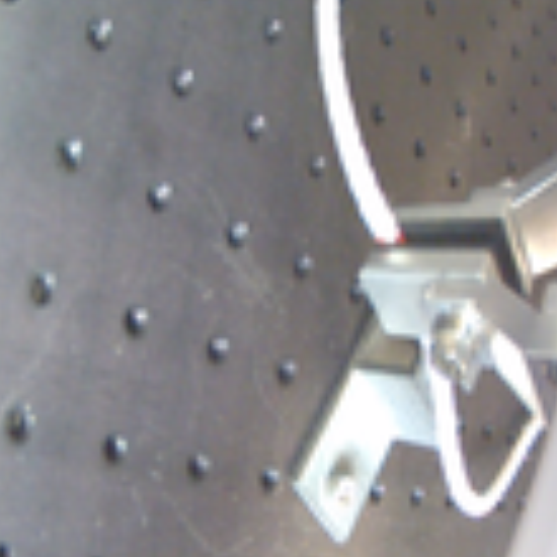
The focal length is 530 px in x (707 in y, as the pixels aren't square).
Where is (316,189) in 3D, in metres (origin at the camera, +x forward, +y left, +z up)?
(0.161, -0.012, 0.020)

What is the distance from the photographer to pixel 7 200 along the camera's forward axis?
0.11 meters

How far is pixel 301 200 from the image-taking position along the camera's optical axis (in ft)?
0.52

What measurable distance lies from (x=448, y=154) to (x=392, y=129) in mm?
35

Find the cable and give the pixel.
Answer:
(341,124)

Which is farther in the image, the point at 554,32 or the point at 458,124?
the point at 554,32

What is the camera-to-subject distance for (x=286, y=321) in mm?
154

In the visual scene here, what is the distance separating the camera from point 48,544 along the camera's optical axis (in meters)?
0.11

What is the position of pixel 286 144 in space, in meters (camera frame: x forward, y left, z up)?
(0.155, -0.002, 0.030)

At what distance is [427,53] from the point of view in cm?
20.0

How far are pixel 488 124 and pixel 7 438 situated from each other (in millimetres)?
213

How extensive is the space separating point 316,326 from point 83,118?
8.2 cm

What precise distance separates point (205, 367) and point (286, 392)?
28 mm

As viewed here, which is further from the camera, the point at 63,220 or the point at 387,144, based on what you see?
the point at 387,144

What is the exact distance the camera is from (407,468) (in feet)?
0.61

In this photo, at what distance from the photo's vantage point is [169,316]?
0.13m

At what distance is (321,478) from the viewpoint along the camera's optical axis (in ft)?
0.52

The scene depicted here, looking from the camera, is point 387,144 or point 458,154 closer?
point 387,144
